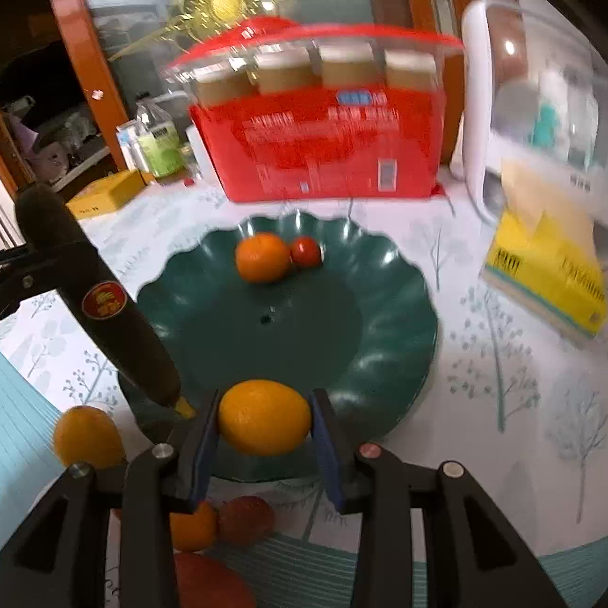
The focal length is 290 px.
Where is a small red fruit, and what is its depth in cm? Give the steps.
Position in the image: (306, 251)
Opposite edges: (306, 235), (306, 267)
Size in pixels = 267 − 235 = 32 px
Real size ≈ 2.8 cm
Distance = focal length × real size / size in pixels = 290 × 2.8 / 32 = 25.4 cm
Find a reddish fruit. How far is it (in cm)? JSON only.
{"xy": [248, 519], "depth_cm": 11.9}
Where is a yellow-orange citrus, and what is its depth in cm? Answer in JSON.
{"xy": [264, 417], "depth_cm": 9.9}
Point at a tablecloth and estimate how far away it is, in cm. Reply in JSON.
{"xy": [498, 421], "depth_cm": 13.5}
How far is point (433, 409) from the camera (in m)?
0.156
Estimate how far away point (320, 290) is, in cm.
23.1
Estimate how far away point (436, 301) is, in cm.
20.5
